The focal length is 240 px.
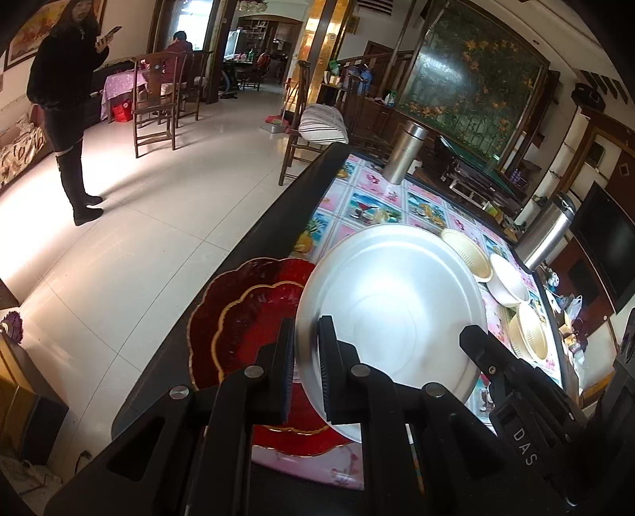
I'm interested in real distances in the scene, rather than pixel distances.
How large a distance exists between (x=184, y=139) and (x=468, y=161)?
9.178ft

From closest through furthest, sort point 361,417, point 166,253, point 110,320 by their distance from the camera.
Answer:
point 361,417 < point 110,320 < point 166,253

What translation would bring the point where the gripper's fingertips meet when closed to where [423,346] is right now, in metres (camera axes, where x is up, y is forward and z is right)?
(-0.028, 0.023, 0.086)

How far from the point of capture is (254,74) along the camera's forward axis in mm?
4365

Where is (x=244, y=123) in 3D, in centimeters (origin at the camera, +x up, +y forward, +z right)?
(183.2, 284.2, -81.1)

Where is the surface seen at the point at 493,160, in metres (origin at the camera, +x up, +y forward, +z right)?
(0.869, 1.529, 1.648)

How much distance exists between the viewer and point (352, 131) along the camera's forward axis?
1.948 meters

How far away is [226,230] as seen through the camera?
144.7 centimetres

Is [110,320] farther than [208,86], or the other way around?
[208,86]

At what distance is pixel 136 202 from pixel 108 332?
982mm

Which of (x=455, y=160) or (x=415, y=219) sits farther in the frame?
(x=455, y=160)

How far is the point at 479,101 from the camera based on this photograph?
7.161 ft

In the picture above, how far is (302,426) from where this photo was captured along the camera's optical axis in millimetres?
176

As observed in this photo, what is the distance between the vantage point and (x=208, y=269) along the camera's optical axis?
4.022 feet

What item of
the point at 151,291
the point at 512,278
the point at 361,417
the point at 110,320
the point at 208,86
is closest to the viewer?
the point at 361,417

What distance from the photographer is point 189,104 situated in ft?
9.095

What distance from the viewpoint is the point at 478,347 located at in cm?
12.0

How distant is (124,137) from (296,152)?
2090 millimetres

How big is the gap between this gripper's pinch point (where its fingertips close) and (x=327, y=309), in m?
0.018

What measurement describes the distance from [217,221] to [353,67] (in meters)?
2.750

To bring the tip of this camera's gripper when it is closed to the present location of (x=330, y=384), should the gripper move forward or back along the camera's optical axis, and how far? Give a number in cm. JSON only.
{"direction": "back", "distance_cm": 5.7}

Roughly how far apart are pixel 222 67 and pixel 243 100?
2.670ft

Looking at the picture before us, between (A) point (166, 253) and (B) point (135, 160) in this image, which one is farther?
(B) point (135, 160)

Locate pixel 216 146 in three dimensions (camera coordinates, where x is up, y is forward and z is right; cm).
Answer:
(116.7, 220.3, -90.6)

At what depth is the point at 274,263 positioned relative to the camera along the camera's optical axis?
27.3 cm

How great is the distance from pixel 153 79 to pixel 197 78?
116.1 centimetres

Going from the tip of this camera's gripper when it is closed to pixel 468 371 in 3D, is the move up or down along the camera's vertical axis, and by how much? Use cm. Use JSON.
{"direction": "down", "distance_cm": 4.0}
